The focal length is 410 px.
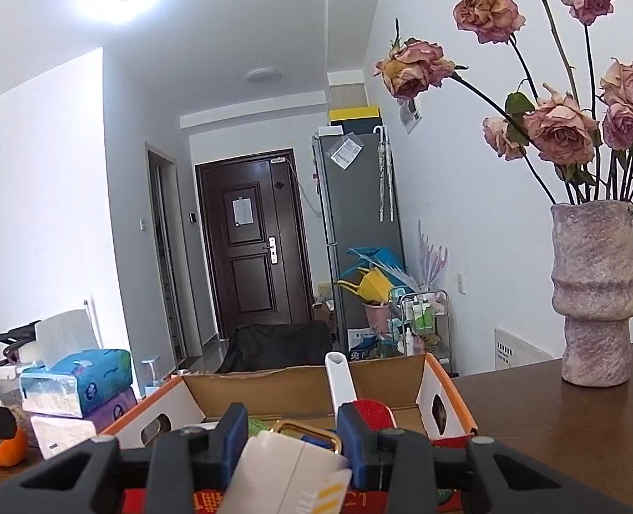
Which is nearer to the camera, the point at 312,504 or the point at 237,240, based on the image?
the point at 312,504

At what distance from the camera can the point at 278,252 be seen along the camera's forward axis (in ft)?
15.57

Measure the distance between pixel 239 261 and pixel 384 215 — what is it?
223.2 cm

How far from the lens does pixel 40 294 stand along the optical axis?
2.55 m

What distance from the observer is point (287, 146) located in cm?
471.0

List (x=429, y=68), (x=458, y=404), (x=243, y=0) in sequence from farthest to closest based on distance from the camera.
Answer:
(x=243, y=0)
(x=429, y=68)
(x=458, y=404)

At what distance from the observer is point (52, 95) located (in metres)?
2.54

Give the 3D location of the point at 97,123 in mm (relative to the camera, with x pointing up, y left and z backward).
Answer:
(1008, 1530, -2551)

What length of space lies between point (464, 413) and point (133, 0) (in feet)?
9.49

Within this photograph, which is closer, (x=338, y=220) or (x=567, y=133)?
(x=567, y=133)

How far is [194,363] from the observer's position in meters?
3.62

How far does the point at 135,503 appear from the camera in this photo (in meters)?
0.29

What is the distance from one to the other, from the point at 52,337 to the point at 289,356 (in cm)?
132.5

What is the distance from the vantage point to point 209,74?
140.47 inches

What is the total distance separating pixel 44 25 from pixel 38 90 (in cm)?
70.2

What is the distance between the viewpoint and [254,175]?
474.4cm

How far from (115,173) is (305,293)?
104.31 inches

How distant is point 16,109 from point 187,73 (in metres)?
1.58

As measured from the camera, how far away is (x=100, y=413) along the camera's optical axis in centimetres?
42.2

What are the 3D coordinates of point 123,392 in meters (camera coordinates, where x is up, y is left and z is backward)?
(-0.178, 0.262, -0.495)

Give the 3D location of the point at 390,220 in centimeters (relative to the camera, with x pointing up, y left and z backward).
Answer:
(27.4, -54.6, -303.8)

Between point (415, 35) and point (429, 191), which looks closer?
point (415, 35)

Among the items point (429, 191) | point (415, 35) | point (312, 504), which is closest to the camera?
point (312, 504)
